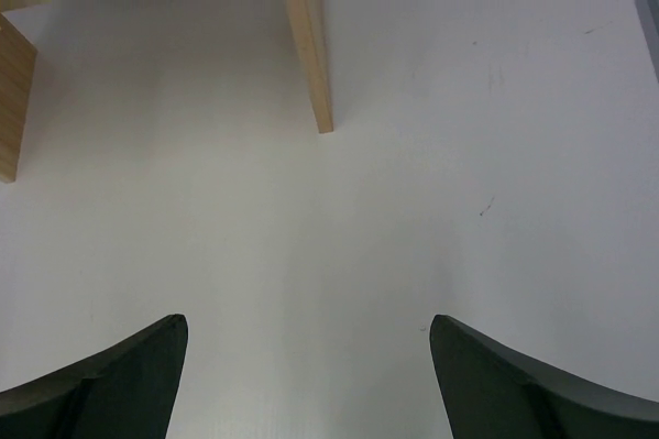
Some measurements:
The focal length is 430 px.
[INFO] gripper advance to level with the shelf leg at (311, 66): 11.2 inches
